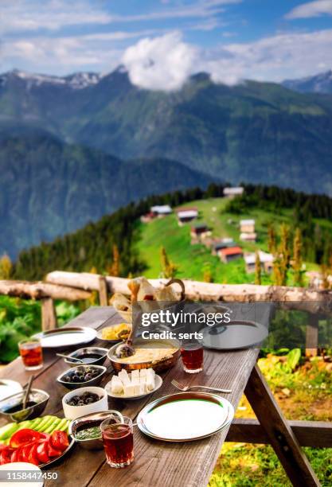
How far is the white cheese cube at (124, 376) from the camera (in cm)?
178.0
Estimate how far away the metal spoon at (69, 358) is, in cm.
214.6
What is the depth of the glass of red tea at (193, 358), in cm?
193.0
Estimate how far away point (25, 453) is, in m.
1.43
